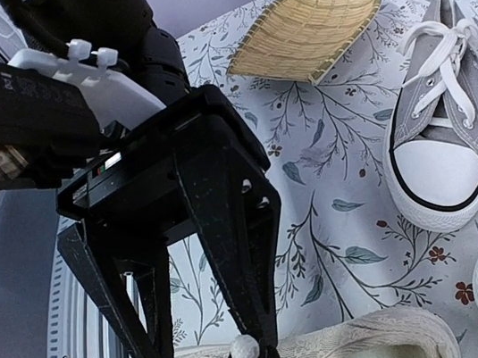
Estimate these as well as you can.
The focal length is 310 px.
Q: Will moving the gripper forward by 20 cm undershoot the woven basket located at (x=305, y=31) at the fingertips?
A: yep
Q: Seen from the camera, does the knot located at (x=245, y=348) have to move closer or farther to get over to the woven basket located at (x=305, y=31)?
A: farther
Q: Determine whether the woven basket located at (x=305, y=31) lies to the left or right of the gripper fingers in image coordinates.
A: right
